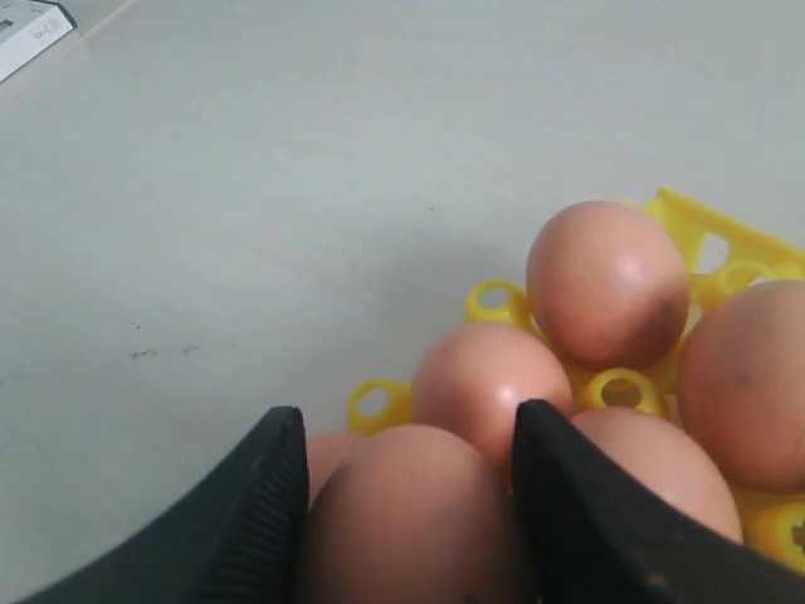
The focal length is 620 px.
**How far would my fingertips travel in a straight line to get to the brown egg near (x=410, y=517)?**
2.9 cm

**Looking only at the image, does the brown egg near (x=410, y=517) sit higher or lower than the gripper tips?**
lower

